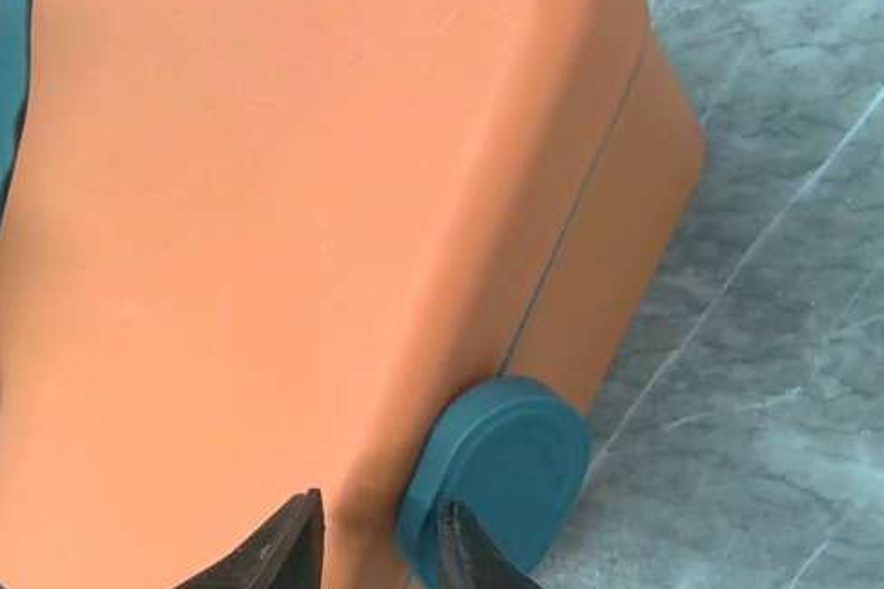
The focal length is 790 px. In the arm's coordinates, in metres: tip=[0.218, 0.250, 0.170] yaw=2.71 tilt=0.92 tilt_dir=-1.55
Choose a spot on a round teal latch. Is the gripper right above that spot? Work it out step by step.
Round teal latch: at (507, 451)
Going straight down, the gripper lands at: (391, 506)
Error right in the picture ≈ 0.018 m
Error up in the picture ≈ 0.009 m
Picture right, in the arm's axes = (cos(yaw), sin(yaw)) = (cos(2.71), sin(2.71)) = (-0.908, 0.418)
Picture up, in the arm's axes = (-sin(yaw), cos(yaw)) = (-0.418, -0.908)
Move = error right × picture right + error up × picture up = 0.018 × (-0.908, 0.418) + 0.009 × (-0.418, -0.908) = (-0.020, -0.001) m
Goal = tip + move = (0.218, 0.250) + (-0.020, -0.001) = (0.198, 0.249) m
Distance to move = √((-0.020)² + (-0.001)²) = 0.02002 m
Lined up (within 0.02 m)? 0.02002 ≥ 0.02, so no
